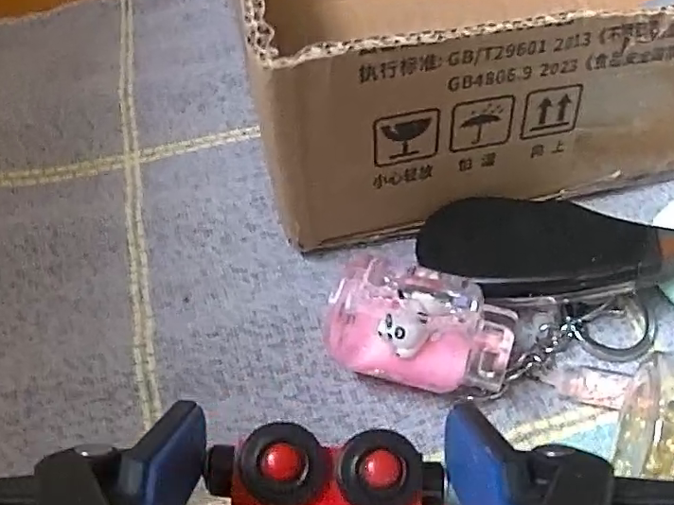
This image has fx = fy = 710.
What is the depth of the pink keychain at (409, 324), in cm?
19.3
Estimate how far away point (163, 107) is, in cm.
29.1
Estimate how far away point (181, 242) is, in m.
0.239
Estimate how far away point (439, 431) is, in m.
0.189
